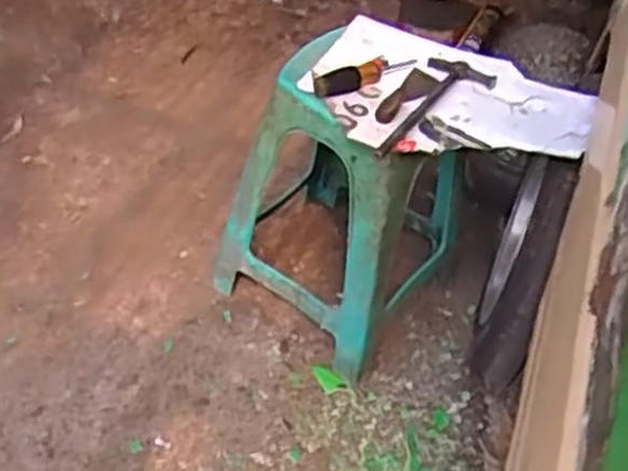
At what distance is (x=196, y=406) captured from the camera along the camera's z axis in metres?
1.332

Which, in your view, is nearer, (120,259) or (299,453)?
(299,453)

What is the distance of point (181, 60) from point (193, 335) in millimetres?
813

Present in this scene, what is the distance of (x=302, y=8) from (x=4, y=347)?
4.055 ft

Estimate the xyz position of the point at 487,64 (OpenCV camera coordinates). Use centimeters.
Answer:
(24.8, -24.5, 121.1)

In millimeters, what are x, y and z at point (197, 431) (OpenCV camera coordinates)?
(-182, 307, 1305)

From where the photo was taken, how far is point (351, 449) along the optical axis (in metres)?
1.310

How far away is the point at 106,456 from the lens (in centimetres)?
125.7

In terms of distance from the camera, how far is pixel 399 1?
7.396 ft

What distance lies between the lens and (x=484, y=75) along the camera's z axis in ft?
3.951

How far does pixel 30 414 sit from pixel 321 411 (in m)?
0.461

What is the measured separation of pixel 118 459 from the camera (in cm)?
125.6

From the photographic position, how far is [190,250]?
5.045 ft

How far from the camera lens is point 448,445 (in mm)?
1338

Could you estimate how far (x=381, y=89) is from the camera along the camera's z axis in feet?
3.876

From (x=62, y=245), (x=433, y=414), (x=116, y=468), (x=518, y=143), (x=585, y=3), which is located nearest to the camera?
(x=518, y=143)

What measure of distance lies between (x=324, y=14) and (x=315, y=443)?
4.161ft

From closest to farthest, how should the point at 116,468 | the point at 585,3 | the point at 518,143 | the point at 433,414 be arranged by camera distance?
the point at 518,143, the point at 116,468, the point at 433,414, the point at 585,3

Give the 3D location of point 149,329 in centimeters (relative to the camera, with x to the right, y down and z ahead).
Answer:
(-28.3, 16.1, 142.2)

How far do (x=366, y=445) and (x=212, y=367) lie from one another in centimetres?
28.5

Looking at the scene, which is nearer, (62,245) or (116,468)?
(116,468)

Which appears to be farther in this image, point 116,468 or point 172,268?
point 172,268

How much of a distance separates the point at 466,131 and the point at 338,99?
0.590ft
